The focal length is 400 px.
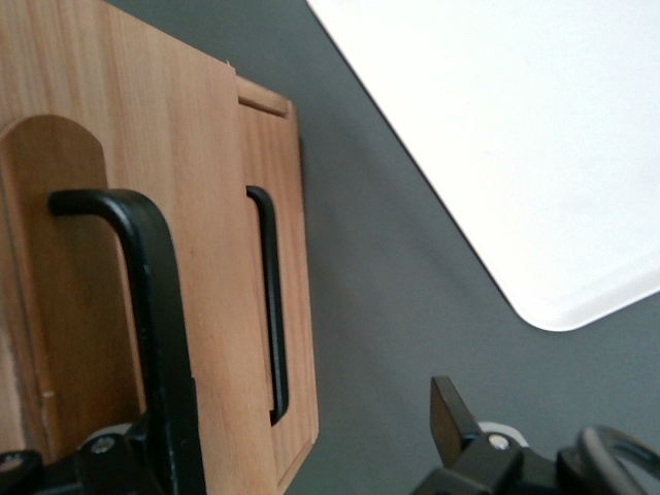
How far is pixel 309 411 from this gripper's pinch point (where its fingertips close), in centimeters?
26.5

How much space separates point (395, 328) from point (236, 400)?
0.199m

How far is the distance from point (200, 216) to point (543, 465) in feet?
0.538

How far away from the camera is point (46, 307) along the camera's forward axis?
0.121m

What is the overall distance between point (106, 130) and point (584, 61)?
32.3cm

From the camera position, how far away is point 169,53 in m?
0.176

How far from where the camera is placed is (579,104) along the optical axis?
29.9 centimetres

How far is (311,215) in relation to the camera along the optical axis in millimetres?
386

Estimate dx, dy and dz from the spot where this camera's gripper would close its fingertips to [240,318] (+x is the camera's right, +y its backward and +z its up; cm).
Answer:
(-4.2, -6.3, 1.5)

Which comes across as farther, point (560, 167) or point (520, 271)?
point (520, 271)

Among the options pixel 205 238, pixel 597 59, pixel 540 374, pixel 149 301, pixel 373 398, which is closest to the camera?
pixel 149 301

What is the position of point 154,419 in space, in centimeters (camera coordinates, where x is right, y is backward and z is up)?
(-5.1, -11.2, -4.9)

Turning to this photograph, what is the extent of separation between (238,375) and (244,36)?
322mm

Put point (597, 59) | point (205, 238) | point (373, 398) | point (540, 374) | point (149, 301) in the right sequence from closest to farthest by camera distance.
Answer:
1. point (149, 301)
2. point (205, 238)
3. point (597, 59)
4. point (540, 374)
5. point (373, 398)

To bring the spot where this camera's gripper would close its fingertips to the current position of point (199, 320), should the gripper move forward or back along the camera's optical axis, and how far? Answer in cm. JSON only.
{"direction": "forward", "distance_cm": 3.0}

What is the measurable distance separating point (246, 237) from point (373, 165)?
170 millimetres

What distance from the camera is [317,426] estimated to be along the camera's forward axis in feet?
1.361

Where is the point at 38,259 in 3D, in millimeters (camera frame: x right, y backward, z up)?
(-89, -119, -3)

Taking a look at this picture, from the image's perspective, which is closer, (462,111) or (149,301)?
(149,301)

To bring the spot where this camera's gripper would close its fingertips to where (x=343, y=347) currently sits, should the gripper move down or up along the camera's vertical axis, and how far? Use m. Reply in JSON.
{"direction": "down", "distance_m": 0.045}

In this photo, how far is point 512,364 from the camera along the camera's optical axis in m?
0.345

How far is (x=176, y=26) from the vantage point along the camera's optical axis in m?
0.402

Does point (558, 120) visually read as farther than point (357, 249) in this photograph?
No

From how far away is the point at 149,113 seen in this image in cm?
16.3

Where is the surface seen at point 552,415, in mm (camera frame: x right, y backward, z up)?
(188, -340, -145)

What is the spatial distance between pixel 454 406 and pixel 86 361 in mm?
119

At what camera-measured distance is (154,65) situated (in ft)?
0.548
